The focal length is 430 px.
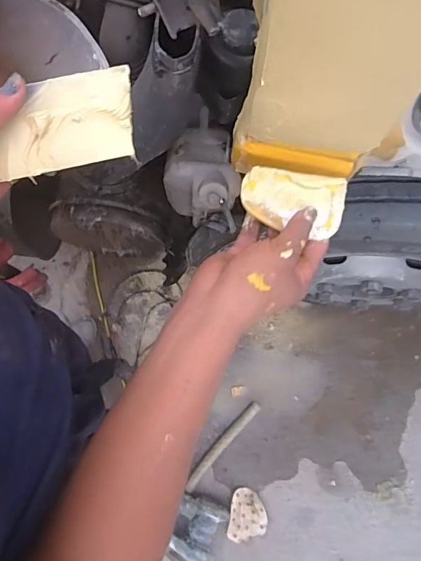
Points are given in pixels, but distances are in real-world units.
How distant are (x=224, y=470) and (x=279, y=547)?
255 mm

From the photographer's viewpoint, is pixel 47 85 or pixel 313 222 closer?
pixel 47 85

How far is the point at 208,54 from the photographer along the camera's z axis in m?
0.54

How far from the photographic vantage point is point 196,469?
1314mm

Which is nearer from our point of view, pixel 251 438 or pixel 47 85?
pixel 47 85

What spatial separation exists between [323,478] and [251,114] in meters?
1.26

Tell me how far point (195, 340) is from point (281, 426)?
111.1 cm

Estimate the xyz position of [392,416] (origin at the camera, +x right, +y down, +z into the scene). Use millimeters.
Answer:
(548, 408, 1419)

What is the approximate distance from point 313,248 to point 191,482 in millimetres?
1078

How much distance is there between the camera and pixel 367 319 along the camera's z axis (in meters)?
1.51

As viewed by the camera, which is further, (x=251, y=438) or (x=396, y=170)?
(x=251, y=438)

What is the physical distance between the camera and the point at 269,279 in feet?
1.25

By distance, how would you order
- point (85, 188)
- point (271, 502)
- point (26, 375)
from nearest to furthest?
point (26, 375), point (85, 188), point (271, 502)

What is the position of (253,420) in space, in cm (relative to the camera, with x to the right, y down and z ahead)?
(12.2, 42.1, 138.5)

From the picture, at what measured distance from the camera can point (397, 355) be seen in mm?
1488

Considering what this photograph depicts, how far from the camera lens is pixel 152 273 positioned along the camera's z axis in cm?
147.4

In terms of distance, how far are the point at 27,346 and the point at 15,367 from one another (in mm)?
27

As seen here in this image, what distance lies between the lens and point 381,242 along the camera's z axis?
833 millimetres

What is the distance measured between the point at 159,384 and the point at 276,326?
3.672 feet

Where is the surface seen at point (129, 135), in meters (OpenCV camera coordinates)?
(-0.073, -0.129, 0.361)

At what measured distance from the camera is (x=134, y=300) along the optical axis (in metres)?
1.45

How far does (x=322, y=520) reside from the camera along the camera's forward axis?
1.37 m

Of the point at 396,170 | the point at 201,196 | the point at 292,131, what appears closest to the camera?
the point at 292,131
